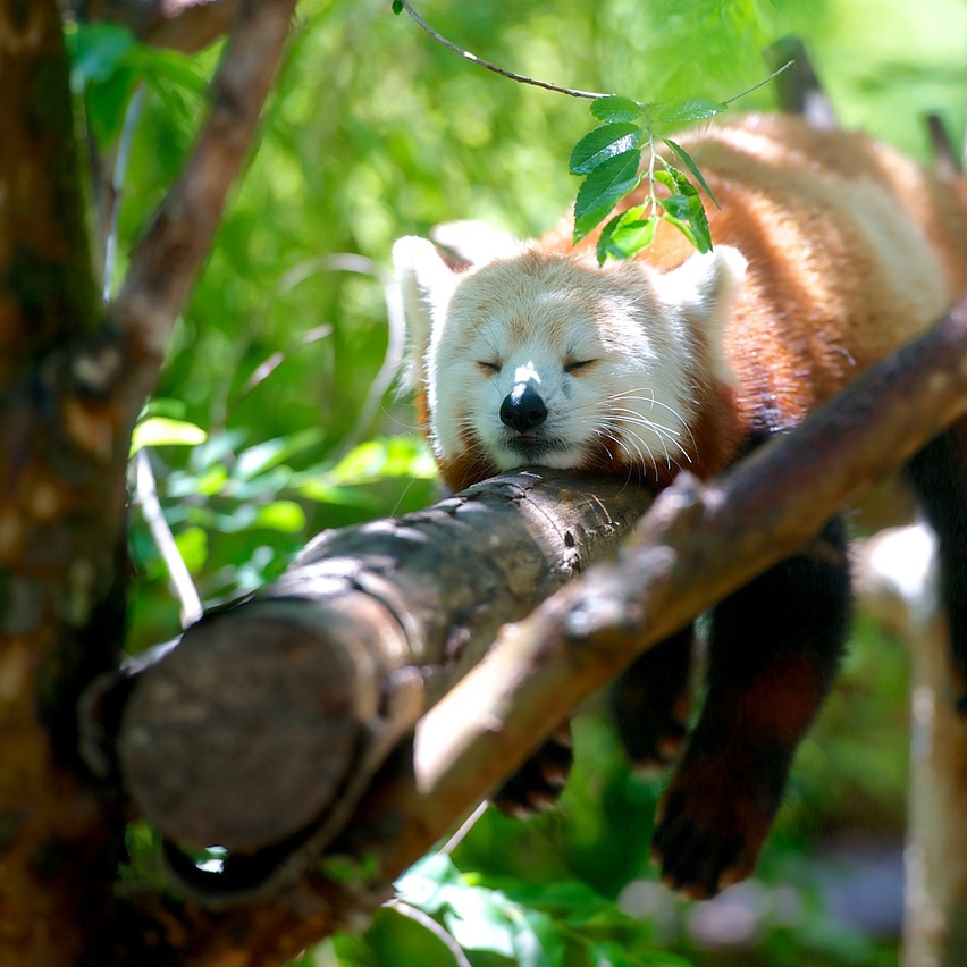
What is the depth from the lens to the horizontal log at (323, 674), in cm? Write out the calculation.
Opposite edges: (145, 818), (614, 479)
Real size parallel to the image plane: about 26.4 cm
Apparent size = sqrt((614 - 145)^2 + (818 - 479)^2) = 579 px
Focal length: about 8380 px
Depth = focal length * real size / apparent size = 8380 * 26.4 / 579 = 382.1 cm
